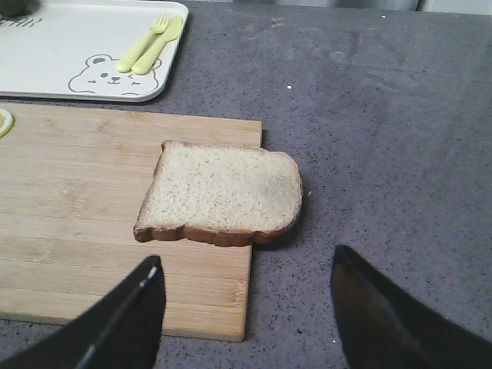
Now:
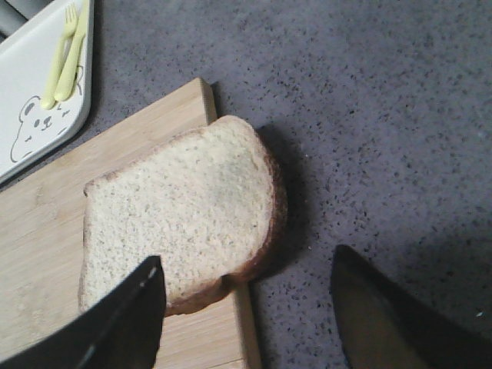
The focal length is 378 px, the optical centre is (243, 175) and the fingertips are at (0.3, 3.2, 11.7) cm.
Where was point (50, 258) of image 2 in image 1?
[105, 171]
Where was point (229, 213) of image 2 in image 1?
[269, 202]
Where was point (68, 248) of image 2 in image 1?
[124, 172]
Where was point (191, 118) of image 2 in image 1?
[248, 141]
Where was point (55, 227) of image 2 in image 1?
[115, 154]
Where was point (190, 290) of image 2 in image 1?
[232, 230]
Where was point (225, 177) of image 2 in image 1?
[272, 183]
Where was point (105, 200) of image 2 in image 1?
[179, 156]
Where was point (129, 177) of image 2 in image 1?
[202, 152]
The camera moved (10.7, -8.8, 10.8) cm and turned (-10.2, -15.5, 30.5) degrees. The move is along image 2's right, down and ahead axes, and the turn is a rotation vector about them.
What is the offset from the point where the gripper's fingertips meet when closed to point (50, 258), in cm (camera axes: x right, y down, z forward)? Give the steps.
In image 1: (105, 171)
Lens distortion: small
Without the rotation = (105, 171) rotated by (10.2, 15.5, -30.5) degrees = (207, 149)
Disparity in x = 207 - 50 = 157 px
Pixels from centre = 207 - 243 = -36 px
Depth = (focal length * move right - pixels from centre * move ahead) / disparity = (378 * 10.7 - (-36) * 10.8) / 157 = (4044.6 - (-388.8)) / 157 = 4433.4 / 157 = 28.2 cm
Right of the camera = (x - centre x) * depth / focal length = (50 - 243) * 28.2 / 378 = -14.4 cm
Down from the camera = (y - centre y) * depth / focal length = (258 - 175) * 28.2 / 378 = 6.2 cm
From the fingertips = (right, down, depth) - fingertips = (-14.4, 6.2, 28.2) - (0.3, 3.2, 11.7) = (-14.7, 3.0, 16.5) cm
Between the fingers? no
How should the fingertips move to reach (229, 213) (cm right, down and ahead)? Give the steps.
In image 1: (269, 202)
Lens distortion: small
Without the rotation = (269, 202) rotated by (10.2, 15.5, -30.5) degrees = (365, 91)
Disparity in x = 365 - 229 = 136 px
Pixels from centre = 365 - 243 = 122 px
Depth = (focal length * move right - pixels from centre * move ahead) / disparity = (378 * 10.7 - 122 * 10.8) / 136 = (4044.6 - 1317.6) / 136 = 2727 / 136 = 20.1 cm
Right of the camera = (x - centre x) * depth / focal length = (229 - 243) * 20.1 / 378 = -0.7 cm
Down from the camera = (y - centre y) * depth / focal length = (213 - 175) * 20.1 / 378 = 2.0 cm
From the fingertips = (right, down, depth) - fingertips = (-0.7, 2.0, 20.1) - (0.3, 3.2, 11.7) = (-1.0, -1.2, 8.4) cm
Between the fingers? no
